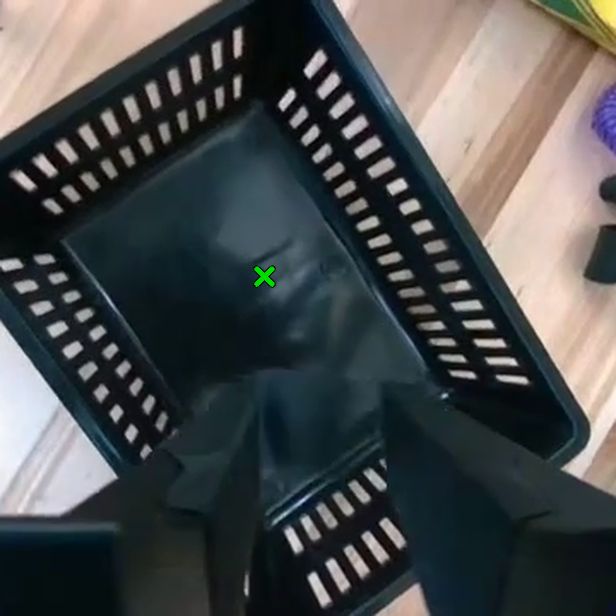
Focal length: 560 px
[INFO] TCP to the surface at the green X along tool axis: 9.2cm
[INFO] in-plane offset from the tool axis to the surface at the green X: left by 1.2cm, then up by 0.0cm
